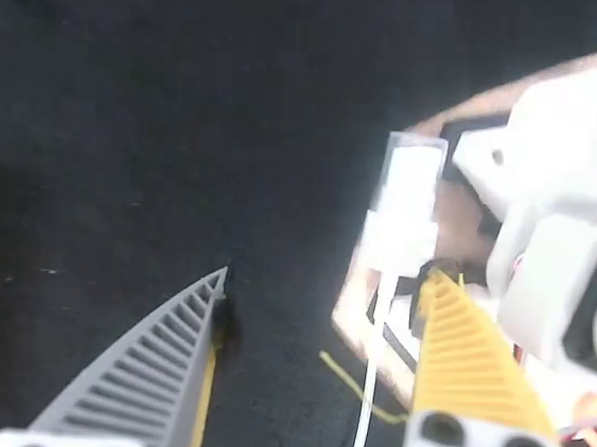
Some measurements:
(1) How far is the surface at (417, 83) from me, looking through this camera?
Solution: ~15.4 cm.
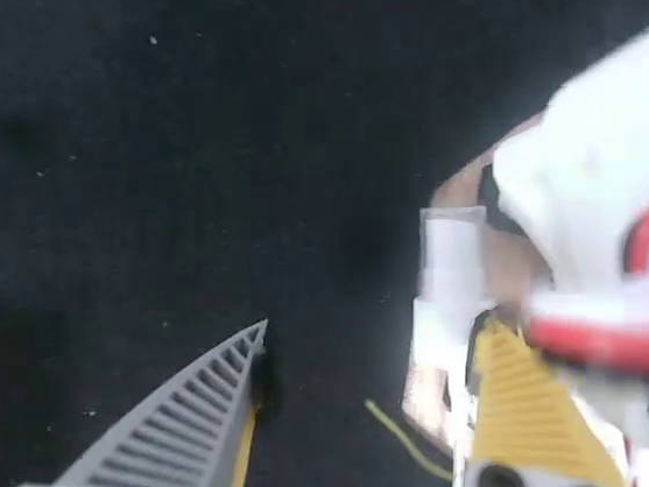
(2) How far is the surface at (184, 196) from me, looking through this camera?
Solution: ~15.7 cm.
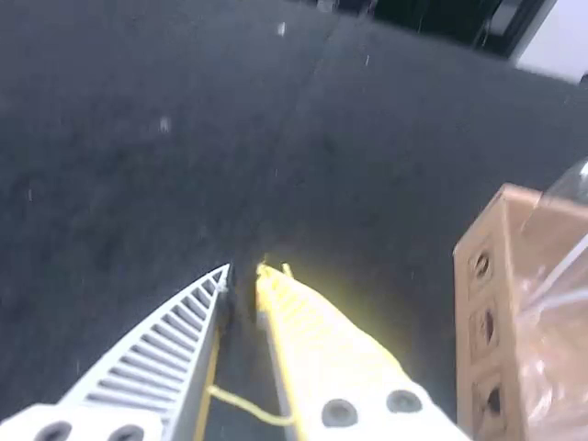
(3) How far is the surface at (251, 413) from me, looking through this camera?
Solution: ~17.0 cm.
